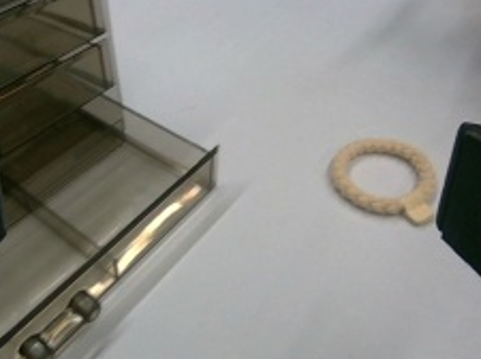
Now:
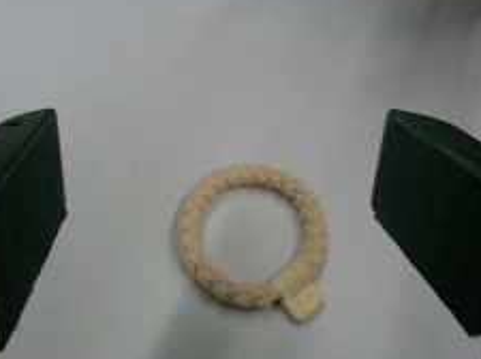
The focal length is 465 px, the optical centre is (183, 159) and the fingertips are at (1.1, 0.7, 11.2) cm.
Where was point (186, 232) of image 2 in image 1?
[338, 170]
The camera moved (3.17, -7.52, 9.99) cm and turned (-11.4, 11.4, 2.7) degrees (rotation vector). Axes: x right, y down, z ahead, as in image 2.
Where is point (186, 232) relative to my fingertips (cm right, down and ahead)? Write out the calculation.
Same point in image 1: (338, 170)
Lens distortion: small
With the camera's turn undone = (338, 170) rotated by (11.4, -11.4, -2.7) degrees = (240, 73)
Disparity in y = 73 − 232 = -159 px
Pixels from centre = 73 − 159 = -86 px
Depth = (focal length × move down − pixels from centre × move ahead) ÷ disparity = (465 × (-7.52) − (-86) × 9.99) ÷ (-159) = (-3496.8 − (-859.14)) ÷ (-159) = -2637.66 ÷ (-159) = 16.6 cm
Right of the camera = (x − centre x) × depth ÷ focal length = (186 − 183) × 16.6 ÷ 465 = 0.1 cm
Down from the camera = (y − centre y) × depth ÷ focal length = (232 − 159) × 16.6 ÷ 465 = 2.6 cm
From the fingertips = (right, down, depth) − fingertips = (0.1, 2.6, 16.6) − (1.1, 0.7, 11.2) = (-1.0, 1.9, 5.4) cm
Would closing now pinch that exact spot? no
